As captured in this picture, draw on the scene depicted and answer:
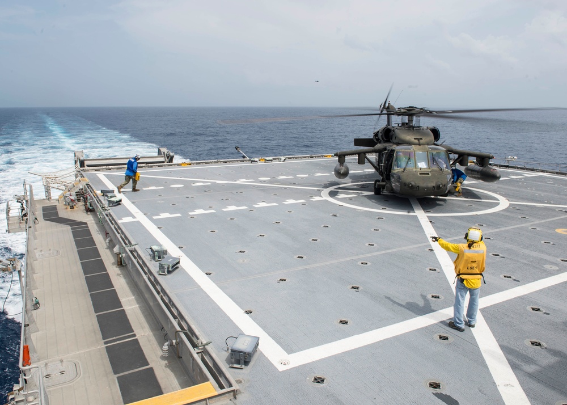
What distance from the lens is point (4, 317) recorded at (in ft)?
43.4

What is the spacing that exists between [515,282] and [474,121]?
11.1 meters

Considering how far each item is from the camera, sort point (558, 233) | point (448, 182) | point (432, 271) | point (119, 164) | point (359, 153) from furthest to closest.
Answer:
point (119, 164) > point (359, 153) > point (448, 182) > point (558, 233) > point (432, 271)

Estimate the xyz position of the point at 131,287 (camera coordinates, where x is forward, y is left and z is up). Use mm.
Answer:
(8938, 3506, -1972)

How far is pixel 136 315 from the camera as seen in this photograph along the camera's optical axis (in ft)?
25.5

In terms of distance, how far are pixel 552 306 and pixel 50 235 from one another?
46.6ft

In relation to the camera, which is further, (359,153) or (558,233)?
(359,153)

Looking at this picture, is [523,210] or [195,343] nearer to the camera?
[195,343]

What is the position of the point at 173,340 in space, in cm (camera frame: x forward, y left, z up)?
(614, 174, -219)

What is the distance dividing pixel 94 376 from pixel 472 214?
1310 cm

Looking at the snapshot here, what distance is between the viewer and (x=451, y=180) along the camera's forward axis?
1512cm

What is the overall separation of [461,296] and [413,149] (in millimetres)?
9489

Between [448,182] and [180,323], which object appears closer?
[180,323]

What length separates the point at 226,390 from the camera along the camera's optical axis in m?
4.65

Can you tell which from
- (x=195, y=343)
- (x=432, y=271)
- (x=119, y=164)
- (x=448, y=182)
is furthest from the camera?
(x=119, y=164)

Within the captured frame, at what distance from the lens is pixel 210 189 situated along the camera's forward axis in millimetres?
17984

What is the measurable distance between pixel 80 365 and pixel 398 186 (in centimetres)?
1153

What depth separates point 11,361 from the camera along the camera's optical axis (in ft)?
36.6

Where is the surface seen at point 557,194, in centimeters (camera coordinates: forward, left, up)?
(1780, -1262, 38)

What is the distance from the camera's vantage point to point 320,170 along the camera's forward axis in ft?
77.0

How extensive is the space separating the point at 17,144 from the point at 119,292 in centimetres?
5893

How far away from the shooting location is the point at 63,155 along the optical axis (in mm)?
44906

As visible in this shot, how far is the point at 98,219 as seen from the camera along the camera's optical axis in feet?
47.3
